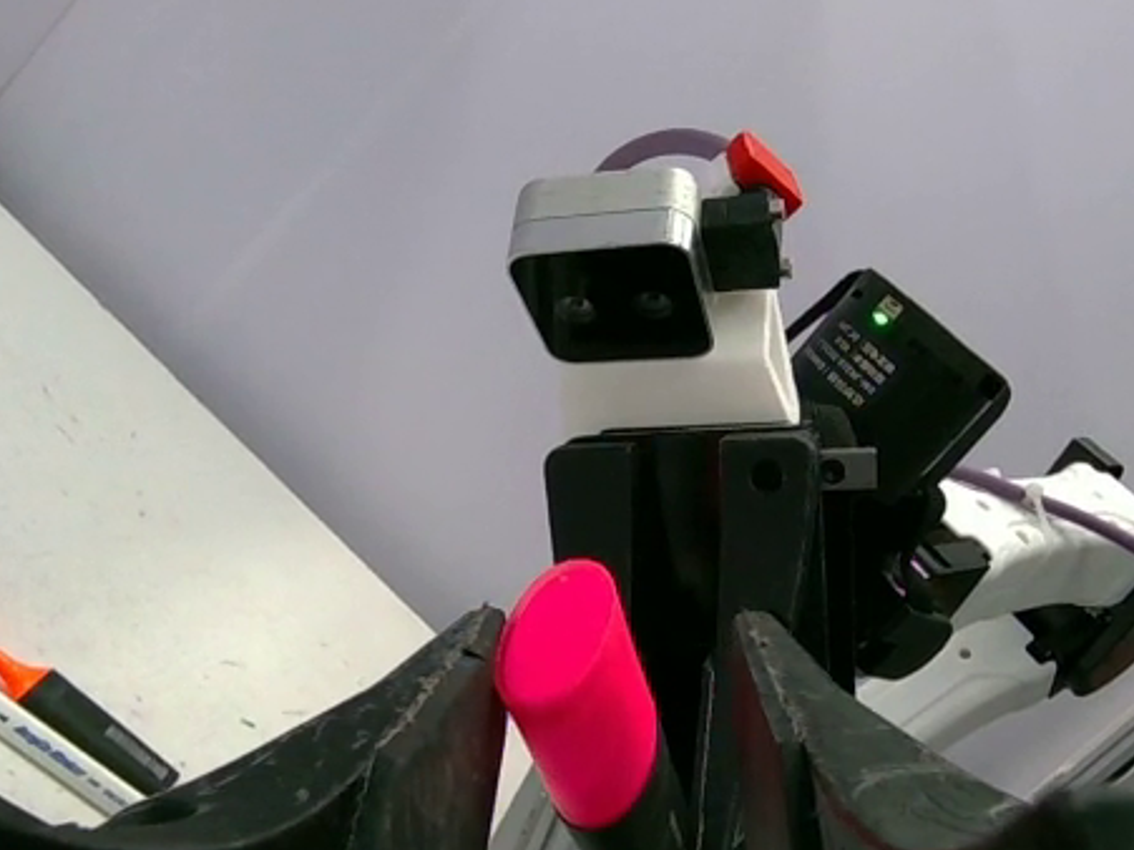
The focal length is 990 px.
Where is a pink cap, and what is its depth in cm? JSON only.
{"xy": [567, 672], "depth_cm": 13.0}
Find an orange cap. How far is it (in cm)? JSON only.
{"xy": [21, 680], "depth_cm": 41.6}
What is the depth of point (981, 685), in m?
0.539
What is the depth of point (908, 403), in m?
0.288
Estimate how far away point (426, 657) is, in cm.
11.9
